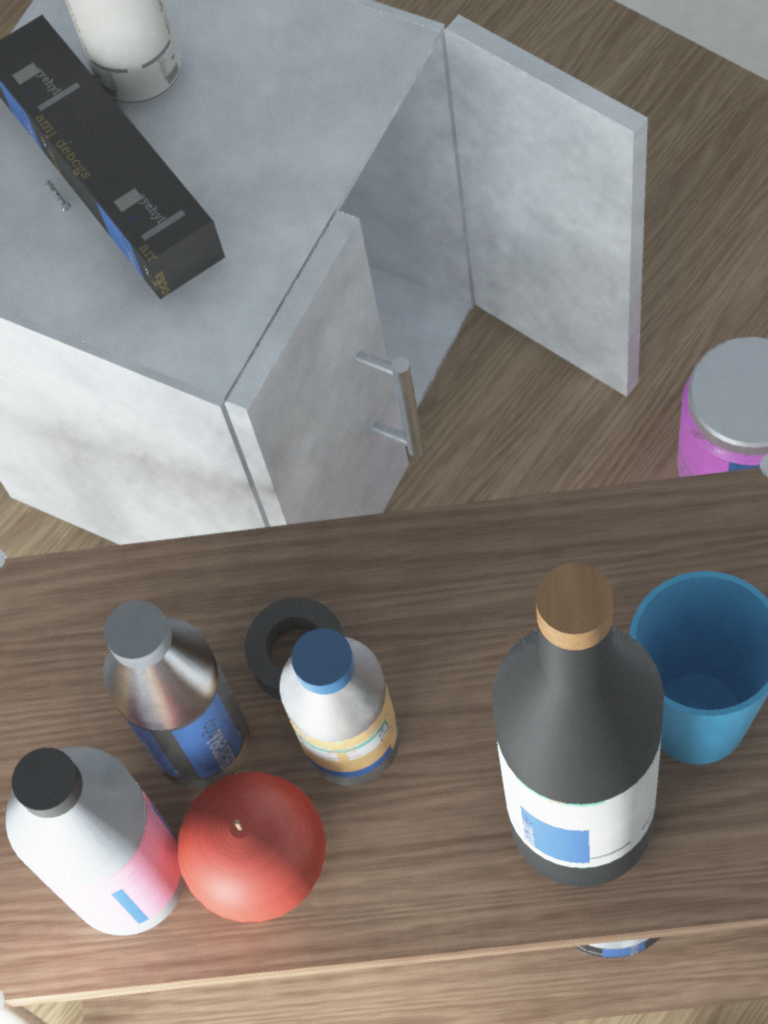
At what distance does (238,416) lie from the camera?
105.1 centimetres

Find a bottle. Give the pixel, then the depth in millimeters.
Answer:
(340, 707), 949 millimeters

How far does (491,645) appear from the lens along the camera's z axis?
1064mm

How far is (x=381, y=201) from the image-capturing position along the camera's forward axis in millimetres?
1343

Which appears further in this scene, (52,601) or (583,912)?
(52,601)

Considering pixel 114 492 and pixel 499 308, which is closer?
pixel 114 492

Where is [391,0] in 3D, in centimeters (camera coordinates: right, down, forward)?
(0.6, -41.4, 155.0)

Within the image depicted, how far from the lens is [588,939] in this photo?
3.260ft

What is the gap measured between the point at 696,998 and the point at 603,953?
0.063m

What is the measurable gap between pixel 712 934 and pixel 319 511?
36.0cm

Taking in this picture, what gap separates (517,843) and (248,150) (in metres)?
0.425

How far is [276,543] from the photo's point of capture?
3.622 feet

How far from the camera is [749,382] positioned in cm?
124.5

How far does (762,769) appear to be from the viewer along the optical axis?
1018mm

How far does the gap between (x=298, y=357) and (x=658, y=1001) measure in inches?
17.87

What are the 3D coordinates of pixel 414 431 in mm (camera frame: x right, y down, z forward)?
(19, -51, 1224)

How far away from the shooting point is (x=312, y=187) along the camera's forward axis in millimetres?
1096
